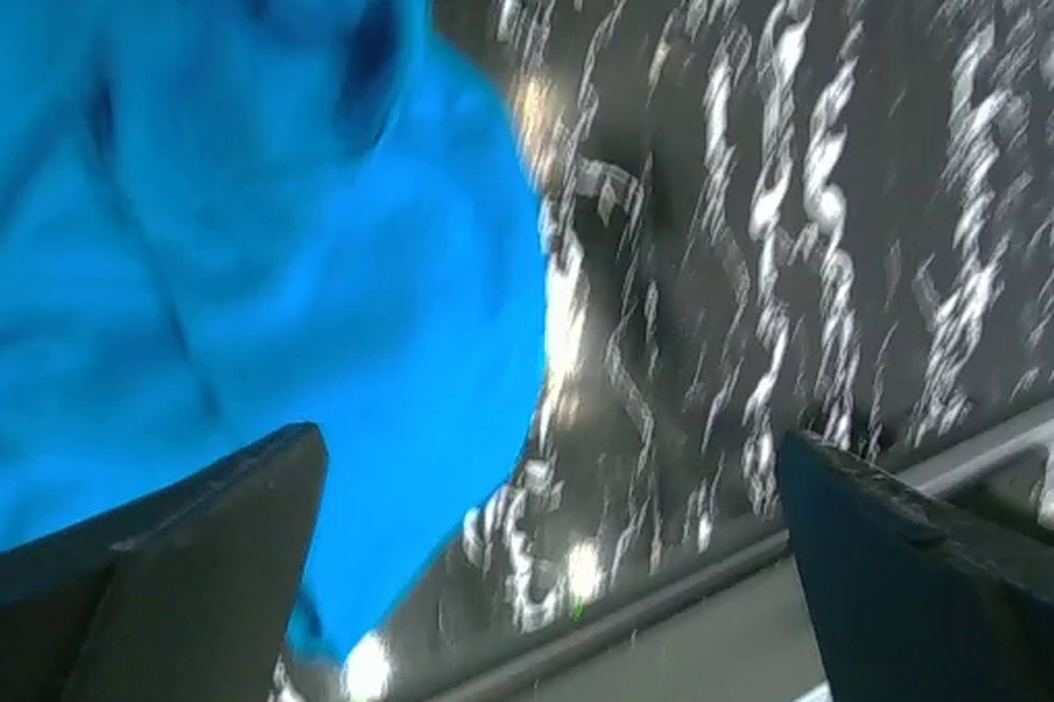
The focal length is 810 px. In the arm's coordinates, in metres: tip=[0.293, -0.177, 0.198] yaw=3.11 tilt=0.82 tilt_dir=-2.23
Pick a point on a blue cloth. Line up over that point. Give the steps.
Blue cloth: pixel (214, 206)
Spot straight below the gripper: (310, 305)
Offset right in the picture ~ -0.027 m
Offset up in the picture ~ 0.033 m
Picture right, in the arm's axes = (cos(yaw), sin(yaw)) = (cos(3.11), sin(3.11)) = (-1.000, 0.032)
Picture up, in the arm's axes = (-sin(yaw), cos(yaw)) = (-0.032, -1.000)
Move = offset right * picture right + offset up * picture up = -0.027 * (-1.000, 0.032) + 0.033 * (-0.032, -1.000) = (0.026, -0.034) m
Goal = tip + move = (0.293, -0.177) + (0.026, -0.034) = (0.319, -0.211) m
Length of the move = sqrt(0.026**2 + (-0.034)**2) = 0.043 m
Lined up before moving (within 0.02 m)? 0.043 >= 0.02, so no
